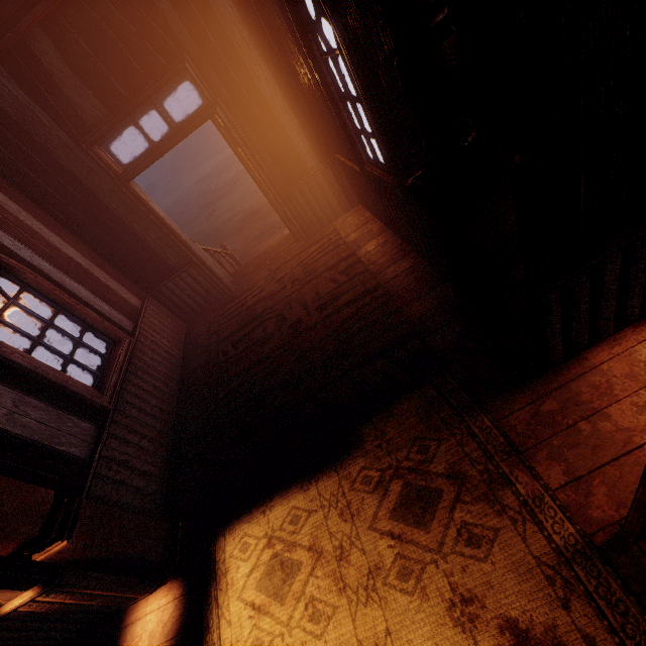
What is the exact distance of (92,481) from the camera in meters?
2.90

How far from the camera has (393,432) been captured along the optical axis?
2.59 meters

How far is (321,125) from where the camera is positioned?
15.2 feet

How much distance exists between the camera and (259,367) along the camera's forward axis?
3947 millimetres

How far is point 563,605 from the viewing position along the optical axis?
1589 mm

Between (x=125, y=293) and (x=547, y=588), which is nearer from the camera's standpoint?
(x=547, y=588)

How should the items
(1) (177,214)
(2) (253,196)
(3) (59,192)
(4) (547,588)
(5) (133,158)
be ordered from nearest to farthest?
1. (4) (547,588)
2. (3) (59,192)
3. (2) (253,196)
4. (1) (177,214)
5. (5) (133,158)

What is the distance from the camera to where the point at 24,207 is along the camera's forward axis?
13.5 feet

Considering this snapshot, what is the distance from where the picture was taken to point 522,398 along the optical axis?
2295 mm

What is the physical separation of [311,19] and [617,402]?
12.2 feet

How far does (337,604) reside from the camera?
6.72 ft

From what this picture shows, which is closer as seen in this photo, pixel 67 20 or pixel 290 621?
pixel 290 621

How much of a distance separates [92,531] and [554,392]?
338cm

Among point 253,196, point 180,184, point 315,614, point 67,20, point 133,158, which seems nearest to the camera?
point 315,614

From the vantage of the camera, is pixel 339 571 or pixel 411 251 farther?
pixel 411 251

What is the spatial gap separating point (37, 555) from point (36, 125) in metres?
4.53

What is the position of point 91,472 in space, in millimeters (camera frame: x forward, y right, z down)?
(2934, -2104, 1361)

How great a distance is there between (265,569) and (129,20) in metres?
5.57

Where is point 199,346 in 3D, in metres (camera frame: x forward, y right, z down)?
(5.13, -1.96, 0.38)

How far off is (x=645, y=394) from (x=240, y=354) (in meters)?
3.88

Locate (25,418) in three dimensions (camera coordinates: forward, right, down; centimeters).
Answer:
(275, -253, 81)

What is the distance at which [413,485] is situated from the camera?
2270 mm

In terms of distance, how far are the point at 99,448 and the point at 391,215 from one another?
13.1ft
